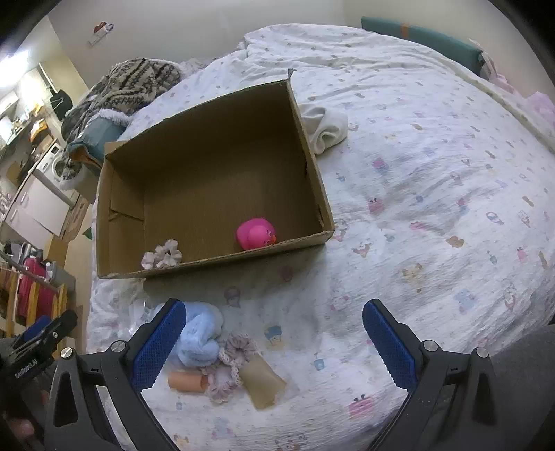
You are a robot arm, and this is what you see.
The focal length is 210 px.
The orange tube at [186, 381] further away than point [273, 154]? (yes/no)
no
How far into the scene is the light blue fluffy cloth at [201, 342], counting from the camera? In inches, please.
Around 7 inches.
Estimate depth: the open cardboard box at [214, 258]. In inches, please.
That's 7 inches.
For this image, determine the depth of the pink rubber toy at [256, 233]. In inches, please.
Looks like 9 inches.
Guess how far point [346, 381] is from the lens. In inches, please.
I'd say 6 inches.
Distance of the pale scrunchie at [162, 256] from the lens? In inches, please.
Maybe 11 inches.
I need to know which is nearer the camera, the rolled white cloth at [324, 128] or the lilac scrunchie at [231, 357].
Looks like the lilac scrunchie.
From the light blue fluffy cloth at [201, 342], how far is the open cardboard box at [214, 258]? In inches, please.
It's about 3 inches.
